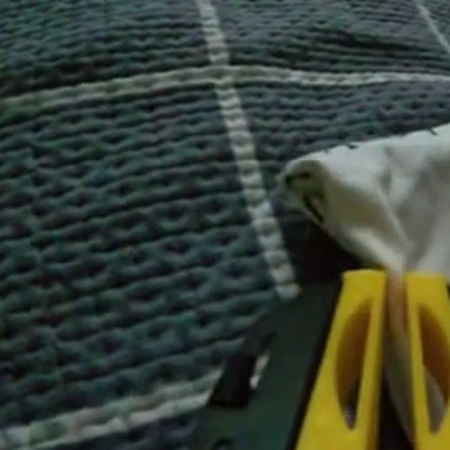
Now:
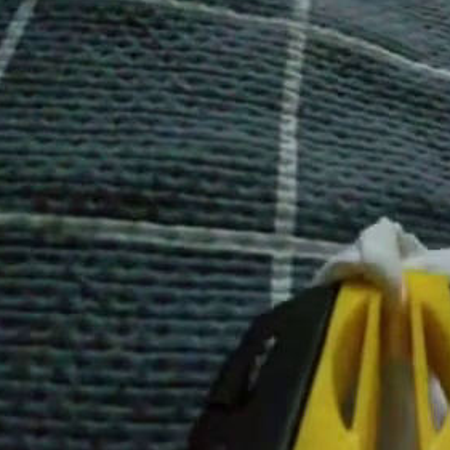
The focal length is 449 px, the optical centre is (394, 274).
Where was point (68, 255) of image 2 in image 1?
[15, 129]
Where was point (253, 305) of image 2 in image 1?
[207, 124]
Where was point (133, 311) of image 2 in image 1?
[88, 155]
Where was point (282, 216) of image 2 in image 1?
[215, 52]
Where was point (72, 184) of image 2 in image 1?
[11, 71]
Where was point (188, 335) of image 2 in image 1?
[147, 159]
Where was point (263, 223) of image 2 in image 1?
[198, 60]
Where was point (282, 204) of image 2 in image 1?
[212, 44]
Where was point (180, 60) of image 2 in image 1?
out of view
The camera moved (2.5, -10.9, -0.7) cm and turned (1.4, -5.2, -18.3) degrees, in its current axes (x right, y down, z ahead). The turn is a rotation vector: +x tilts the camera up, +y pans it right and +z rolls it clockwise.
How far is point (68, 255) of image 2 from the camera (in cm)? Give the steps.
Match in image 1: (15, 129)
Lens distortion: too large to triangulate
Depth ≈ 18.8 cm
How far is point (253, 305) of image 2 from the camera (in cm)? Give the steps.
Match in image 1: (207, 124)
Lens distortion: too large to triangulate
Depth ≈ 22.3 cm
